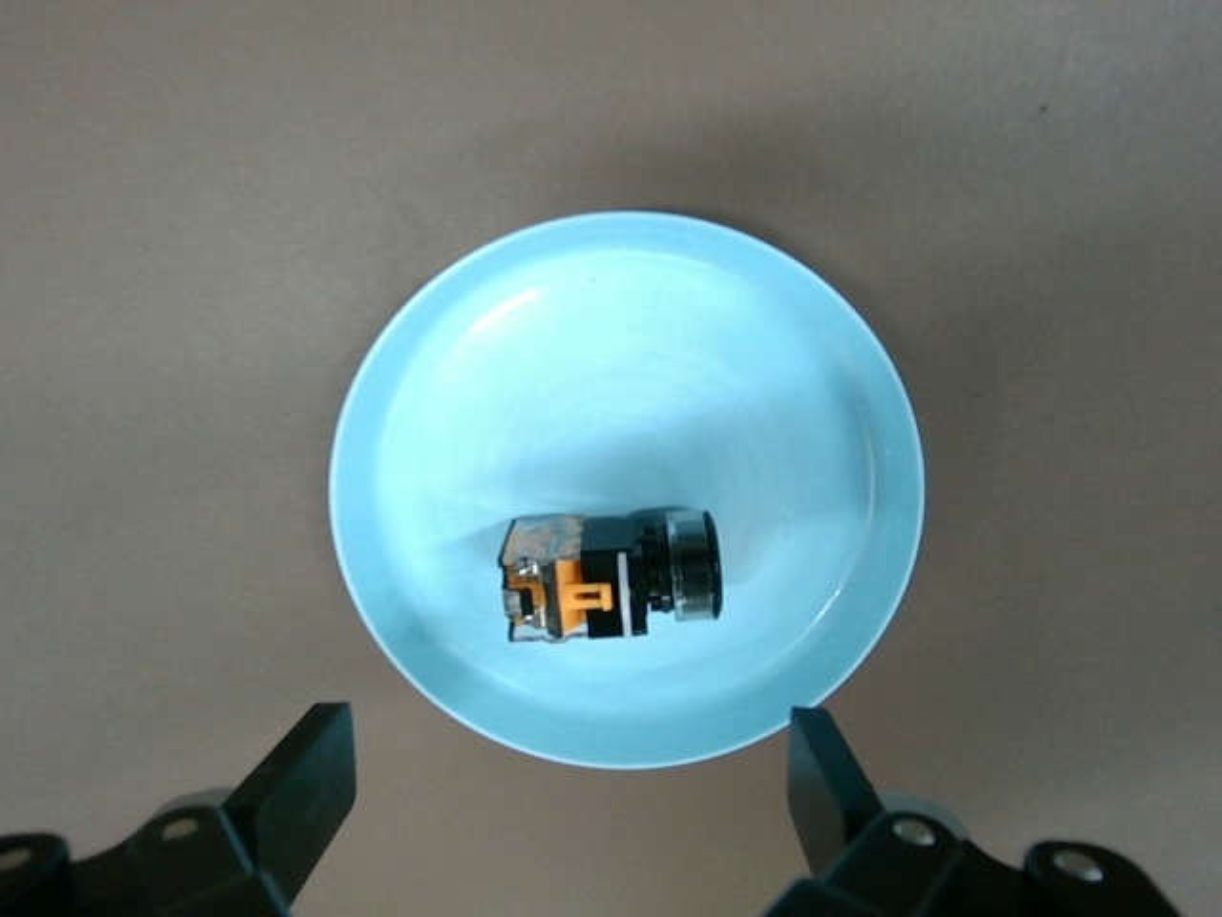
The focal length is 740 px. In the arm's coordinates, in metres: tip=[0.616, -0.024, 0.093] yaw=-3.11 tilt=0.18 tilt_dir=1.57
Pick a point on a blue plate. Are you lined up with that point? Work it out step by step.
Blue plate: at (604, 362)
Where the gripper would land: (583, 619)
Offset right in the picture ≈ 0.006 m
Offset up in the picture ≈ 0.074 m
Picture right, in the arm's axes = (cos(yaw), sin(yaw)) = (cos(-3.11), sin(-3.11)) = (-1.000, -0.032)
Picture up, in the arm's axes = (-sin(yaw), cos(yaw)) = (0.032, -1.000)
Move = offset right × picture right + offset up × picture up = 0.006 × (-1.000, -0.032) + 0.074 × (0.032, -1.000) = (-0.004, -0.074) m
Target = tip + move = (0.616, -0.024) + (-0.004, -0.074) = (0.612, -0.098) m
Distance to move = √((-0.004)² + (-0.074)²) = 0.074 m
Lined up (within 0.02 m)? 0.074 ≥ 0.02, so no
